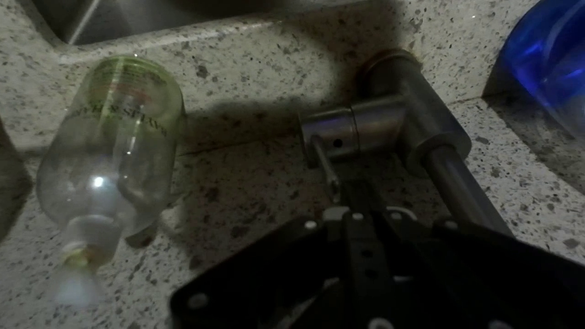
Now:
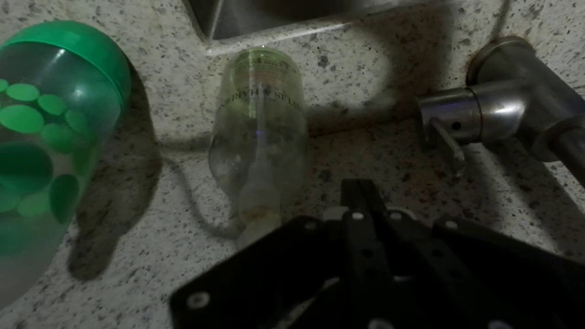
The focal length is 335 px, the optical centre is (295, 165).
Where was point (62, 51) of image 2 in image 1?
out of view
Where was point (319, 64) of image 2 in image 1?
[197, 74]
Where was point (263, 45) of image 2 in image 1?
[128, 53]
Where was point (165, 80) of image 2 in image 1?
[15, 90]
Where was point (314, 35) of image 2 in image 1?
[186, 44]
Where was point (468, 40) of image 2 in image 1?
[353, 52]
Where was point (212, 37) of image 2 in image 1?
[73, 42]
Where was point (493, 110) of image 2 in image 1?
[370, 127]
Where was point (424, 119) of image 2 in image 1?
[305, 137]
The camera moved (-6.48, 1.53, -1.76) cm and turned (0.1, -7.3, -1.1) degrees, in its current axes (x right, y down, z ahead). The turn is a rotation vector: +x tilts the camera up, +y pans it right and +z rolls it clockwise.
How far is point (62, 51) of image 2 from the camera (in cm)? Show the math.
Same point in image 1: out of view, so can't triangulate
Estimated depth ~ 22.8 cm
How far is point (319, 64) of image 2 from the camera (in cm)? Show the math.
Same point in image 1: (197, 74)
Lens distortion: small
With the camera's turn undone = (197, 74) rotated by (-0.1, 7.3, 1.1) degrees = (244, 76)
Shift in x = 244 - 319 = -75 px
Pixels from centre = 244 - 295 = -51 px
Depth = (focal length * move right - pixels from centre * move ahead) / shift = (335 * (-6.48) - (-51) * (-1.76)) / (-75) = (-2170.8 - 89.76) / (-75) = -2260.56 / (-75) = 30.1 cm
